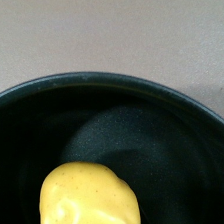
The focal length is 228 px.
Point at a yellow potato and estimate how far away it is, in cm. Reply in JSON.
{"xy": [89, 215], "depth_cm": 11.1}
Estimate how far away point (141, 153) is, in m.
0.163
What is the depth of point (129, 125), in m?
0.162
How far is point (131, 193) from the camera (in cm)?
12.7
